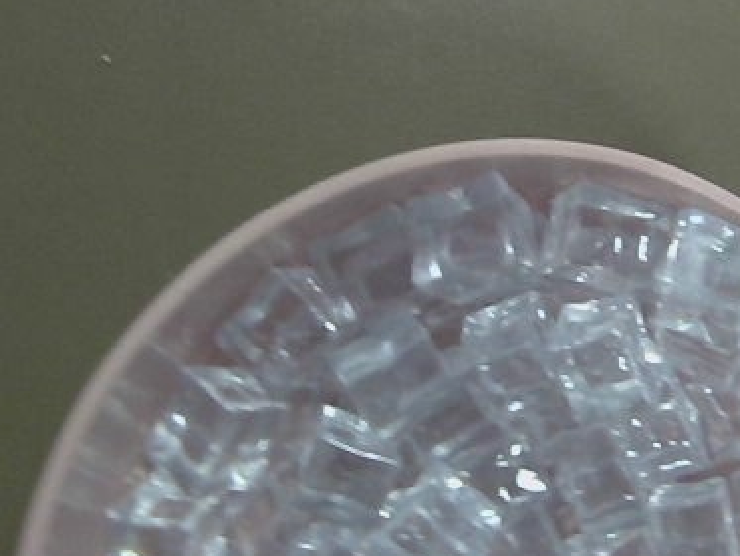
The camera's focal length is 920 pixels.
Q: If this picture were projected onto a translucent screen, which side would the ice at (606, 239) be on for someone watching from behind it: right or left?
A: left
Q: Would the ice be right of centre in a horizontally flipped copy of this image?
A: no
